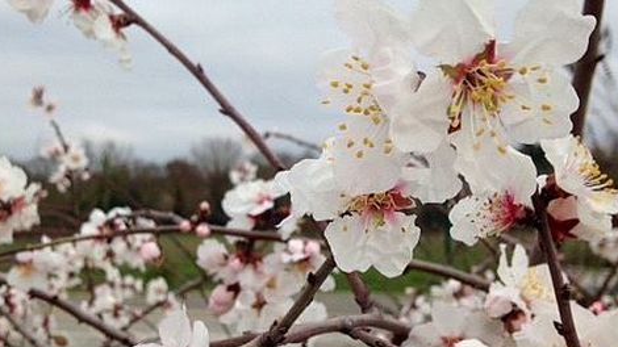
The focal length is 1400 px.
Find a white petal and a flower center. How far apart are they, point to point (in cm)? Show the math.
White petal: at (422, 116), depth ≈ 31.2 cm
Flower center: at (479, 84), depth ≈ 32.0 cm
Gap across the image ≈ 1.6 cm
Depth gap = 32.0 − 31.2 = 0.8 cm
Distance = √(gap across the image² + depth gap²) = √(1.6² + 0.8²) = 1.8 cm
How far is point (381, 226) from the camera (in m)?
0.358
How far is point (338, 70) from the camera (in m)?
0.332
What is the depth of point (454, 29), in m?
0.310
